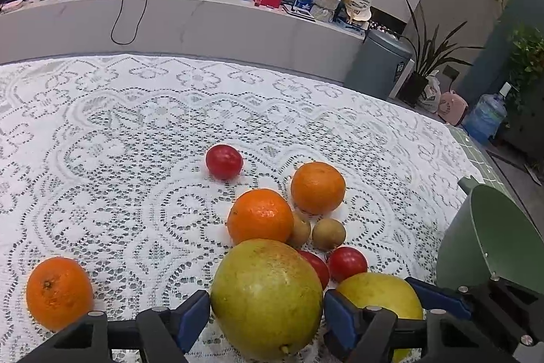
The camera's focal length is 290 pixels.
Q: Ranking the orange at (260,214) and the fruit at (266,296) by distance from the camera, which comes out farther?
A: The orange, it's more distant.
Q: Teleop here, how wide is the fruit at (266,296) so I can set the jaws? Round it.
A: Roughly 5 cm.
